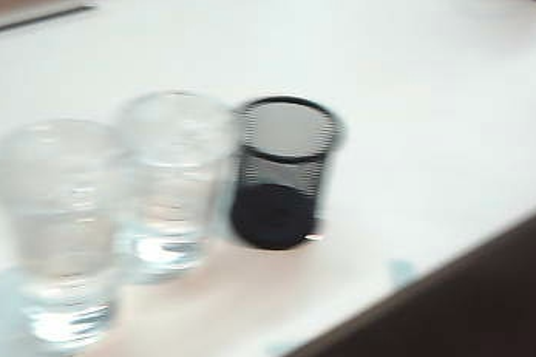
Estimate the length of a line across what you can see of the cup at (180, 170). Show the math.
Actual size ≈ 14.3 cm
Opposite edges: (174, 91), (189, 268)
Size in pixels = √((189 − 174)² + (268 − 91)²) = 178 px
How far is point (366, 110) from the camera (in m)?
0.761
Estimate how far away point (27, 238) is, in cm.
43.1
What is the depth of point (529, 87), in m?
0.808
